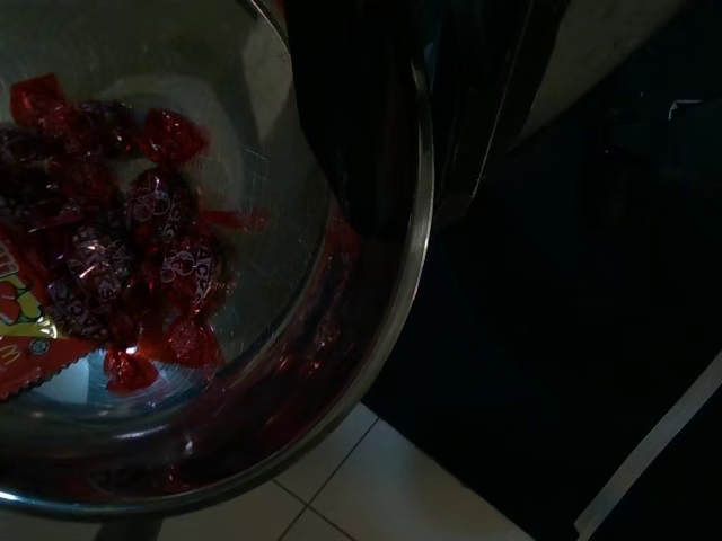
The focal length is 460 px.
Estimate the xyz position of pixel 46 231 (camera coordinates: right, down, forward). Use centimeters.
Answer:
(-8.8, -0.9, 12.7)

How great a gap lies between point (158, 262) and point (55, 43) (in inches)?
2.65

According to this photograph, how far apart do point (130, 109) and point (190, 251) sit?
0.045m

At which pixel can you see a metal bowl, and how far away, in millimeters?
(372,372), 87 millimeters

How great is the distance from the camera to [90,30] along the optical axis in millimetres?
126

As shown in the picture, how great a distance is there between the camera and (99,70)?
129 mm

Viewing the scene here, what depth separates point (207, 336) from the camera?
0.135 meters

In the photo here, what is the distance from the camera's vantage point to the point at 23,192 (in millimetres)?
126

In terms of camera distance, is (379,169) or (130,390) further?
(130,390)

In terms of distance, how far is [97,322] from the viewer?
0.432ft

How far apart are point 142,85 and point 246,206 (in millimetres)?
46

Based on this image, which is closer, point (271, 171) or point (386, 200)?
point (386, 200)

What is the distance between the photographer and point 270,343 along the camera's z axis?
0.130m

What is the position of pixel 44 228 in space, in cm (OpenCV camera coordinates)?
(-8.8, -1.0, 12.7)

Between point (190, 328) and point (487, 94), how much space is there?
0.356 feet

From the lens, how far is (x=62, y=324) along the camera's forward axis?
0.425 feet

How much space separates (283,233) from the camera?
5.16 inches

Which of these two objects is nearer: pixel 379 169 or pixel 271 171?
pixel 379 169
